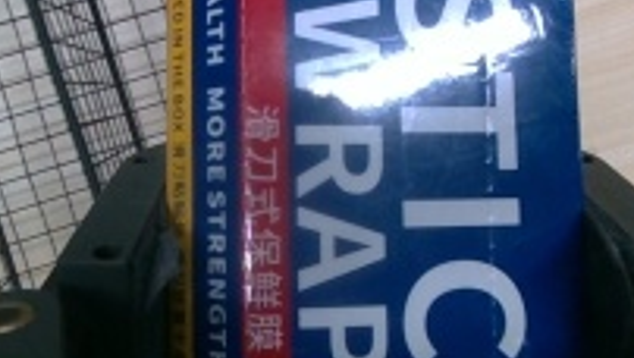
- Please determine how far apart the spot at pixel (4, 64) and the spot at pixel (105, 158) are. (in cm)
= 6.4
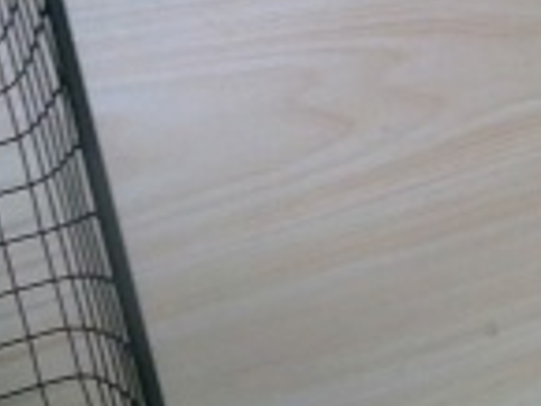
- Please determine how far apart the spot at pixel (419, 344) and the spot at pixel (277, 113) are. (in cm)
= 9.9
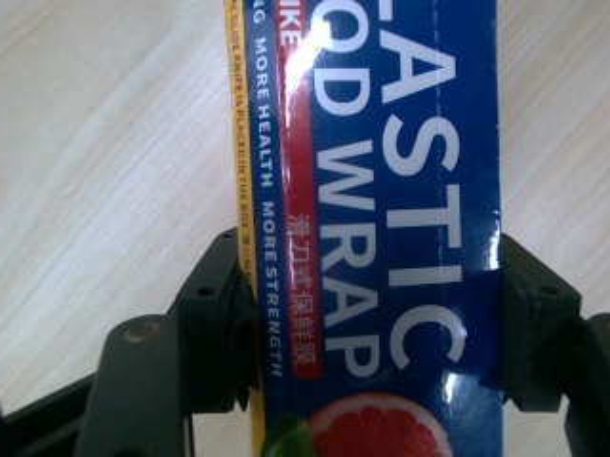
- Please determine how far apart the spot at pixel (351, 406) and the spot at pixel (265, 290) are. (in cm)
= 2.4
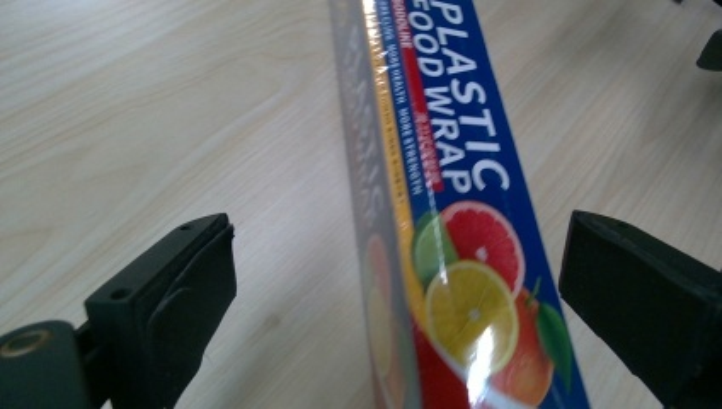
- Please determine how far apart the spot at pixel (537, 155) and the spot at pixel (235, 21) are. (in cm)
= 18.0
